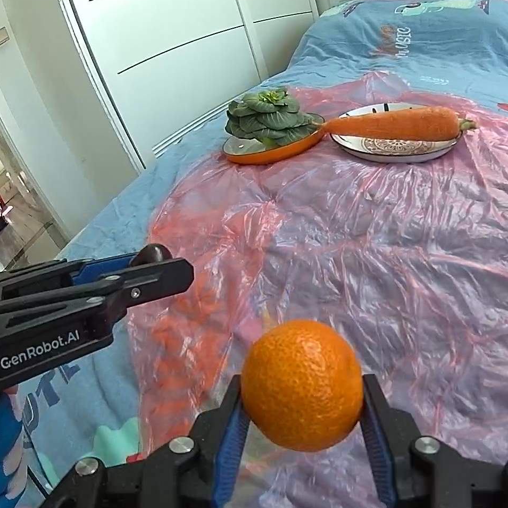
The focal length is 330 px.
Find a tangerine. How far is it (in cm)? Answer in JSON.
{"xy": [302, 381], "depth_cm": 9.4}
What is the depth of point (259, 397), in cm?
9.8
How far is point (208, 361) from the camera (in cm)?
24.9
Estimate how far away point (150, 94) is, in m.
0.834
